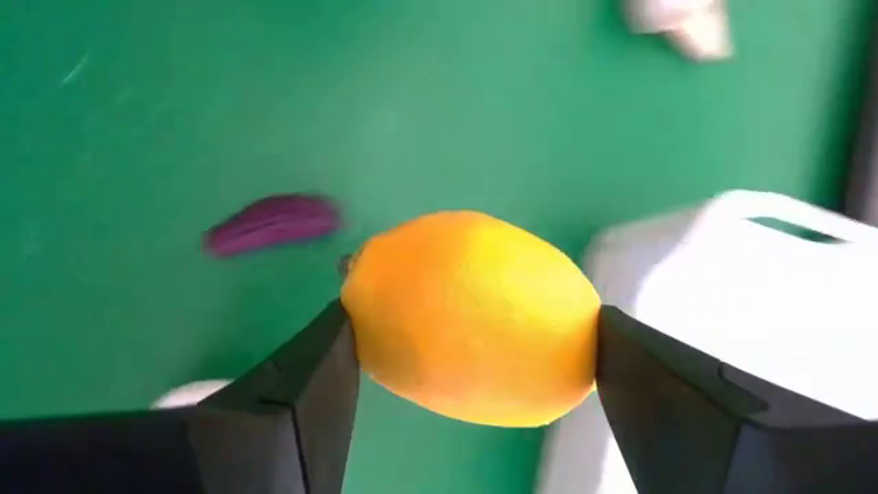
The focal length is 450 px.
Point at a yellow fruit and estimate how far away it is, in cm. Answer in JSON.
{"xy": [471, 301], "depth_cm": 9.2}
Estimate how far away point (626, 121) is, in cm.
25.7
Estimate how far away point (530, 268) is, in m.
0.10
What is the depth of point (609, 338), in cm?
9.6
